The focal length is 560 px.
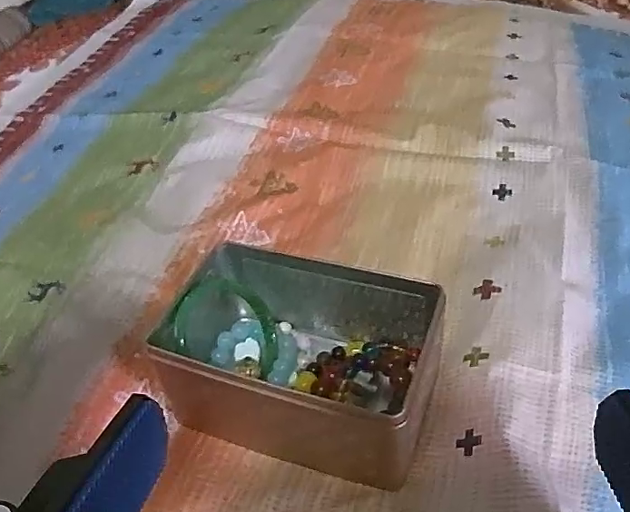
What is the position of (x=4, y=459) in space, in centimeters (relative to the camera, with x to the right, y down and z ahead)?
(-19.5, 12.3, 28.9)

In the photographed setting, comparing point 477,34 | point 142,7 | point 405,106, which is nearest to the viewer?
point 405,106

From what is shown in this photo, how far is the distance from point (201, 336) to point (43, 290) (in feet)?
0.538

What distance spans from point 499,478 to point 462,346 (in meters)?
0.096

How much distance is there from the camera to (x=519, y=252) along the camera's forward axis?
1.289 ft

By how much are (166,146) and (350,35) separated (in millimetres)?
303

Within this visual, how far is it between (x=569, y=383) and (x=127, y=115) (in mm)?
523

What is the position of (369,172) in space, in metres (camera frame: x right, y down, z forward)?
(0.047, -0.073, 0.482)

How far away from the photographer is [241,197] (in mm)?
469

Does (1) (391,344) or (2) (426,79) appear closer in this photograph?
(1) (391,344)

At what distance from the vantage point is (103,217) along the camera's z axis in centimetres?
46.3

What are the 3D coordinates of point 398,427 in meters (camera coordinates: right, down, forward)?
(0.036, 0.076, 0.237)

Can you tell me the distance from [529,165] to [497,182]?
0.040 meters

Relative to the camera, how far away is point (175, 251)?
41.9 cm

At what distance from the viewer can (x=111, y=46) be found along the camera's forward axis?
76.1 cm

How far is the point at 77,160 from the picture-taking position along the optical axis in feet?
1.776

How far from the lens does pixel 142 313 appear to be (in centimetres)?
37.3

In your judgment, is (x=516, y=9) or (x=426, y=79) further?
(x=516, y=9)

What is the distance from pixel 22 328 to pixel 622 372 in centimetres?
42.0

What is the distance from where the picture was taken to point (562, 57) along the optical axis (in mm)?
620

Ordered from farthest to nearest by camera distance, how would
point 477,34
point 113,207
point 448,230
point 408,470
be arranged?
1. point 477,34
2. point 113,207
3. point 448,230
4. point 408,470

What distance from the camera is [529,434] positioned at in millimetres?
278

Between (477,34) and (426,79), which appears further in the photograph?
(477,34)
